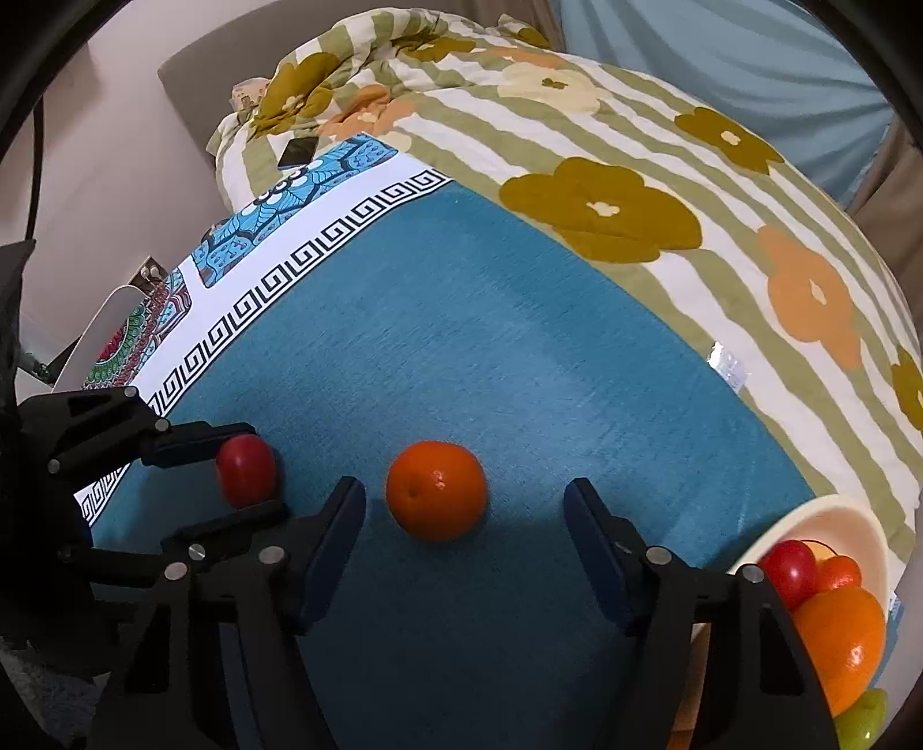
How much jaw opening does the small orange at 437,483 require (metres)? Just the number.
0.035
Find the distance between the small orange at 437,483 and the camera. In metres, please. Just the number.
0.111
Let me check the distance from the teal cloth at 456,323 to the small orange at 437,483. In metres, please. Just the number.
0.084
